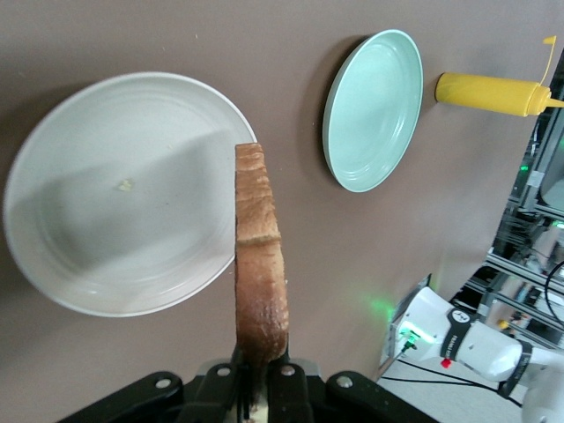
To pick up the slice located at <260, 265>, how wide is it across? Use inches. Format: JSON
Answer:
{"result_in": 0.6}
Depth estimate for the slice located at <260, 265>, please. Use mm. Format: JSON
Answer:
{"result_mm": 121}
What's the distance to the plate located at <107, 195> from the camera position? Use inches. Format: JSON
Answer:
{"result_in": 9.9}
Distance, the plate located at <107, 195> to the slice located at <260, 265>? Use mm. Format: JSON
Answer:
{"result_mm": 184}
